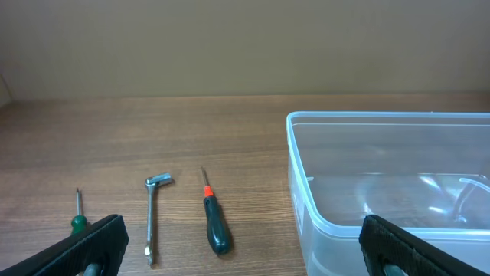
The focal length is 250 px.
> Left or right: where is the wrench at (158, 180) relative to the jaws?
That's left.
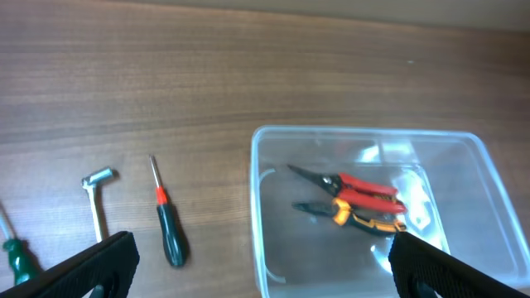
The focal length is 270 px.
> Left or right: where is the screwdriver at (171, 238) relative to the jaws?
That's left.
